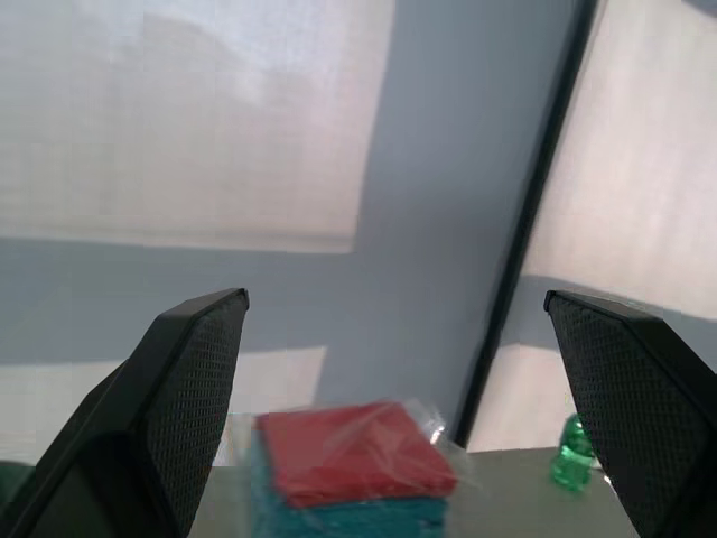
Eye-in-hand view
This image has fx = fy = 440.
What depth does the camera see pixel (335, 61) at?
Somewhere near 73 centimetres.
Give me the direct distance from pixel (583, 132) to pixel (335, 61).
The distance is about 52 centimetres.
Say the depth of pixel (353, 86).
About 75 centimetres.
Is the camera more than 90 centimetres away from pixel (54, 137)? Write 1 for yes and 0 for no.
0
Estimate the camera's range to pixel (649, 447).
Close to 7 centimetres.
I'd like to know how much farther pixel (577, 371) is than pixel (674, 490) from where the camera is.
Approximately 3 centimetres.
